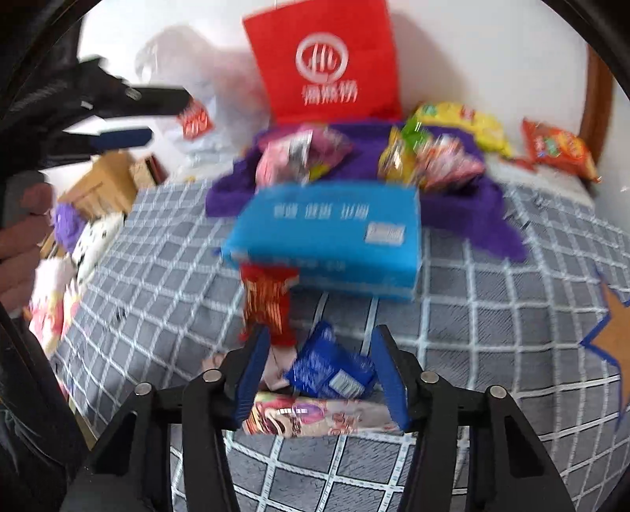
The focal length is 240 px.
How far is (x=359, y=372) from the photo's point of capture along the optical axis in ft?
0.496

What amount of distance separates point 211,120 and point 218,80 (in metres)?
0.081

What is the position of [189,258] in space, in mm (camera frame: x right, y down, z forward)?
(-164, -12, 276)

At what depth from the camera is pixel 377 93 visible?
0.298 metres

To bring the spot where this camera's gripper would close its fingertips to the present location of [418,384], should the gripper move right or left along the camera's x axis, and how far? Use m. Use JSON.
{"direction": "right", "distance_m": 0.032}

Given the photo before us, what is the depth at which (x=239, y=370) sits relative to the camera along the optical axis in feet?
0.254

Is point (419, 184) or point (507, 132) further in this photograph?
point (507, 132)

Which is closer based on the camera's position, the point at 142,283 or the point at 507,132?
the point at 142,283

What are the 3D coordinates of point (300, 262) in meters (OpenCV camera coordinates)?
(-0.014, -0.004, 0.173)

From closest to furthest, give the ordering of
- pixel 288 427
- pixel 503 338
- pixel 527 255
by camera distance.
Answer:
pixel 288 427
pixel 503 338
pixel 527 255

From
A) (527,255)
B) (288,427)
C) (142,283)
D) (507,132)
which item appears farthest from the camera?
(507,132)

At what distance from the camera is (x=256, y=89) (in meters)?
0.372

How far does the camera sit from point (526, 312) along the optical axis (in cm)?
15.0

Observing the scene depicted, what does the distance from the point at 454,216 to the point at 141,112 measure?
0.829 feet

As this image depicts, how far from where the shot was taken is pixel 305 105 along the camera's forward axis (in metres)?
0.355

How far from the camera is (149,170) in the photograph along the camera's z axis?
655 millimetres

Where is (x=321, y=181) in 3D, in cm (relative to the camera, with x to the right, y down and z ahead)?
(0.2, -11.2, 30.2)

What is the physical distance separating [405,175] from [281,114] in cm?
29.1

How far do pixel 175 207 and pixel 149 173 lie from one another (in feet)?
1.720

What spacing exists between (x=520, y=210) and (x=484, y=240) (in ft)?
0.301

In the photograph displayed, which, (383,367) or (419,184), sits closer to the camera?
(383,367)

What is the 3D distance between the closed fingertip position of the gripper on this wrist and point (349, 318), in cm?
6.6

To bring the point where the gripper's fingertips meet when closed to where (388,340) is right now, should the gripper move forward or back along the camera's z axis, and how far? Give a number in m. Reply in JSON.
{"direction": "back", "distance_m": 0.031}

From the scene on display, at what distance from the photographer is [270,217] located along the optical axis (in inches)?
7.66

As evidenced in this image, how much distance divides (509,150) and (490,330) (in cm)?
32.2

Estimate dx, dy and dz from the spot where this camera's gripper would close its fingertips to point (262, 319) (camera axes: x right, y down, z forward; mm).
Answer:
(-45, 3, 52)

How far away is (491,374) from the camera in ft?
0.446
